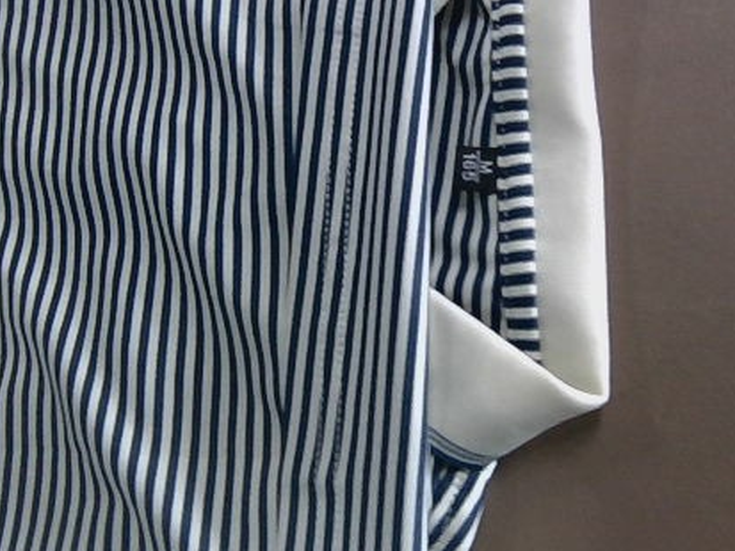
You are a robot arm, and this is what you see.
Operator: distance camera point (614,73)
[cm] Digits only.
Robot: 25.1
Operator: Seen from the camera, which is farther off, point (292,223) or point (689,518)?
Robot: point (292,223)
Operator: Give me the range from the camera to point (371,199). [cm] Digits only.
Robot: 25.5
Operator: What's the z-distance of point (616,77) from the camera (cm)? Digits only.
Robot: 25.0
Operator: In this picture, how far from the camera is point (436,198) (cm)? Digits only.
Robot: 26.1
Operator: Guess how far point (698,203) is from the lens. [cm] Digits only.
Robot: 23.8
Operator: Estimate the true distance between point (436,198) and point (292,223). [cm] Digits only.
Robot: 4.8
